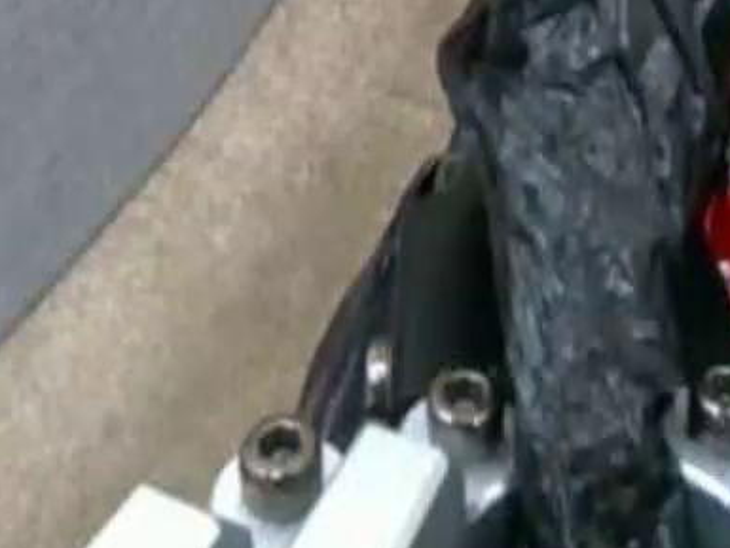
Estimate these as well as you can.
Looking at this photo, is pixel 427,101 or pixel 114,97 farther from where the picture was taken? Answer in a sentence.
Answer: Of pixel 427,101 and pixel 114,97, the one sitting further away is pixel 427,101.
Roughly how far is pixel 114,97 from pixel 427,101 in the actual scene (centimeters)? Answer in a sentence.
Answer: distance from pixel 114,97 to pixel 427,101 is roughly 18 centimeters
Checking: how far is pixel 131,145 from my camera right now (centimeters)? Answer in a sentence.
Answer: Pixel 131,145 has a depth from the camera of 50 centimeters.
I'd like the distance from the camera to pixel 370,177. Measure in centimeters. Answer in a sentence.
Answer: Measured from the camera, pixel 370,177 is 52 centimeters away.
